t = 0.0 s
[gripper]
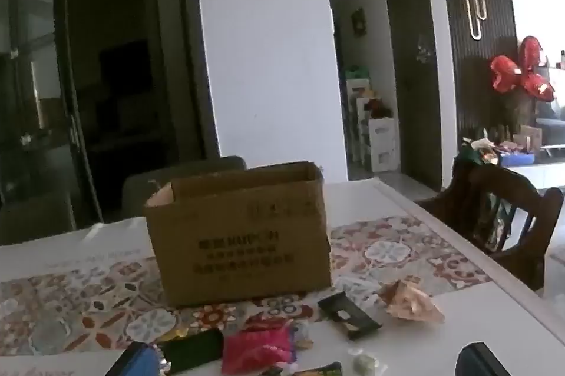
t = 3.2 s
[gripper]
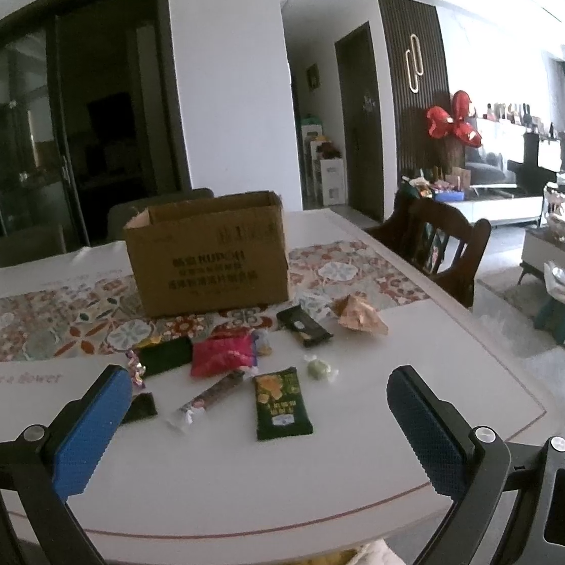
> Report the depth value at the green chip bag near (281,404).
I'd say 11.4 inches.
